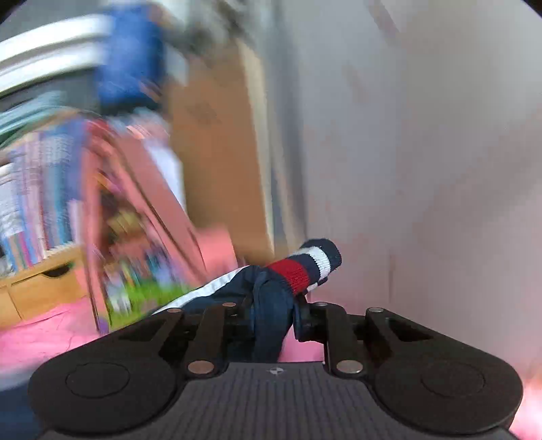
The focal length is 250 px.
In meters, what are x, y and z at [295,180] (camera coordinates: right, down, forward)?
(0.023, -0.063, 0.290)

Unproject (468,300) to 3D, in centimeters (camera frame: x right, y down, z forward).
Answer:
(16.5, 5.7, 16.6)

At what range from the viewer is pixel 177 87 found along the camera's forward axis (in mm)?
342

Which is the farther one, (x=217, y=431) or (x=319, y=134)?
(x=319, y=134)

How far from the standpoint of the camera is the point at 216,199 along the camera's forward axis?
12.30 inches

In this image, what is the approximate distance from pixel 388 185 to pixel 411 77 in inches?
3.82

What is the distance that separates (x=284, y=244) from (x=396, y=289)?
0.146m

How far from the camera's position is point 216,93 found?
0.918 ft

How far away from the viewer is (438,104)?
14.4 cm

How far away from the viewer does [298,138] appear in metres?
0.269

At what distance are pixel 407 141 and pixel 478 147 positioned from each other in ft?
0.201

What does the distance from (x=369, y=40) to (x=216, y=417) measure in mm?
255

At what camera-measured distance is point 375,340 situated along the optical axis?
0.242 ft

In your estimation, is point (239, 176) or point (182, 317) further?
point (239, 176)

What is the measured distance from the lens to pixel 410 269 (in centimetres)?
21.0

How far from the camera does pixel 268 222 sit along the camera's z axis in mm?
296

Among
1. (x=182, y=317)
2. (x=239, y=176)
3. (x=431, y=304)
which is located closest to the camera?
(x=182, y=317)
